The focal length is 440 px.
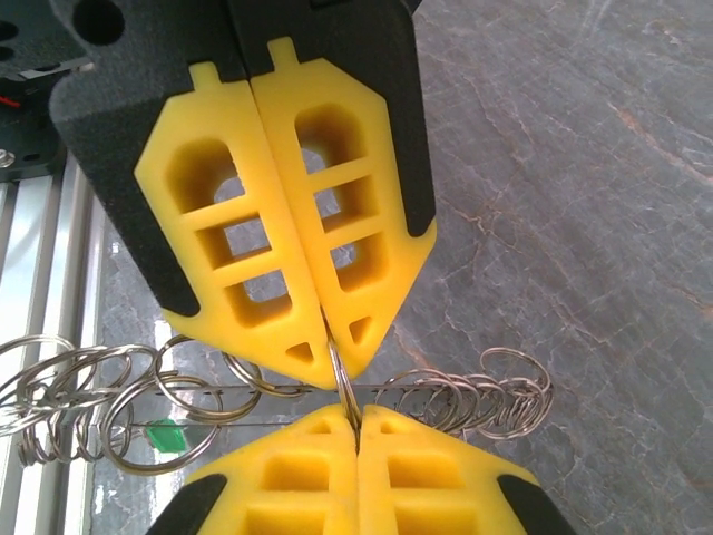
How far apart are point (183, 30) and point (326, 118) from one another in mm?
26

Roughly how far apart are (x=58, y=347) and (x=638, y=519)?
0.320 meters

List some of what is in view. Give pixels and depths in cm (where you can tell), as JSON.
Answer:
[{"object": "keyring", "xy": [490, 395]}, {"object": "aluminium rail", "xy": [46, 256], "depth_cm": 27.9}, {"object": "green tag", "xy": [165, 435]}]

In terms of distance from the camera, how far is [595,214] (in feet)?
0.967

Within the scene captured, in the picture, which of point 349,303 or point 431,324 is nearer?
point 349,303

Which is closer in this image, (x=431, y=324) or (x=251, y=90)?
(x=251, y=90)

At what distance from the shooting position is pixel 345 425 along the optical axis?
0.264 feet

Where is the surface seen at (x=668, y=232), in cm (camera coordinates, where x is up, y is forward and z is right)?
(2.1, 28.8, 20.5)

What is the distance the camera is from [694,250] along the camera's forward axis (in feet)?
0.922

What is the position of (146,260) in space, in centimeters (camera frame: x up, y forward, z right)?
(0.1, 7.1, -3.5)

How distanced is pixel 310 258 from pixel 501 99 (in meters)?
0.324

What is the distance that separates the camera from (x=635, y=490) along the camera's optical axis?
0.213m

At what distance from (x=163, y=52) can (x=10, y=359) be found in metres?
0.266

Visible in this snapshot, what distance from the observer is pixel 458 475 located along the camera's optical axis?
0.067 metres

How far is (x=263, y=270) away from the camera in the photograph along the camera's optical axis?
7.8 cm

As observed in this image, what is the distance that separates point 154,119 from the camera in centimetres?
6.4

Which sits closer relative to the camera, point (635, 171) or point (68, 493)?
point (68, 493)

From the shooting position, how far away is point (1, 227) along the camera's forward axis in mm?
289
